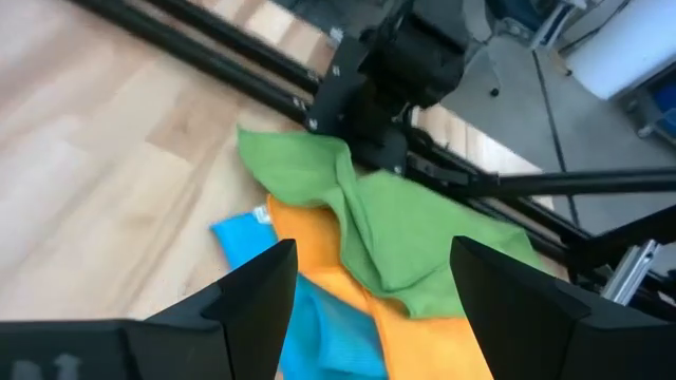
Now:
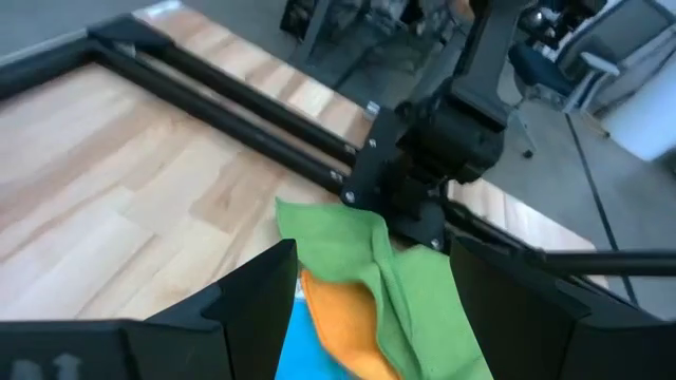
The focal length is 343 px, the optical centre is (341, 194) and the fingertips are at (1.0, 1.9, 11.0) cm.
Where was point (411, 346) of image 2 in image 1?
[372, 260]
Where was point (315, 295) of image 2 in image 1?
[280, 217]
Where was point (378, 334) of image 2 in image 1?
[342, 251]
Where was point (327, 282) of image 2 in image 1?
[292, 206]
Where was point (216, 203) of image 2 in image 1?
[173, 131]
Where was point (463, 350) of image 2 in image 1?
[420, 265]
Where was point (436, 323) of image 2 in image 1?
[396, 240]
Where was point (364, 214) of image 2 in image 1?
[328, 143]
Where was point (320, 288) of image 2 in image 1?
[285, 211]
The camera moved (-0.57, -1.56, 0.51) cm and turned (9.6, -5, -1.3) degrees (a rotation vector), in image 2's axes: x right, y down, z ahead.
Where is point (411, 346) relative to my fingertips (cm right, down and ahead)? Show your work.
Match in image 1: (372, 260)
Lens distortion: small, but there's too little parallax to triangulate reliably
Estimated depth: about 26.3 cm
Right of the camera = (x - centre x) * depth / focal length = (411 - 341) * 26.3 / 343 = 5.4 cm
Down from the camera = (y - centre y) * depth / focal length = (346 - 194) * 26.3 / 343 = 11.7 cm
From the fingertips = (right, down, depth) - fingertips = (5.4, 11.7, 26.3) - (1.0, 1.9, 11.0) = (4.4, 9.8, 15.3) cm
Between the fingers? no
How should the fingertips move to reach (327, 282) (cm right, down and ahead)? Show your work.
Match in image 1: (292, 206)
Lens distortion: small
Corrected for the turn = (292, 206) rotated by (-9.6, 5, 1.3) degrees = (321, 263)
Disparity in y = 263 - 282 = -19 px
Pixels from centre = 263 - 194 = 69 px
Depth = (focal length * move down - pixels from centre * move ahead) / disparity = (343 * (-1.56) - 69 * 0.51) / (-19) = (-535.08 - 35.19) / (-19) = -570.27 / (-19) = 30.0 cm
Right of the camera = (x - centre x) * depth / focal length = (327 - 341) * 30.0 / 343 = -1.2 cm
Down from the camera = (y - centre y) * depth / focal length = (282 - 194) * 30.0 / 343 = 7.7 cm
From the fingertips = (right, down, depth) - fingertips = (-1.2, 7.7, 30.0) - (1.0, 1.9, 11.0) = (-2.2, 5.8, 19.0) cm
Between the fingers? no
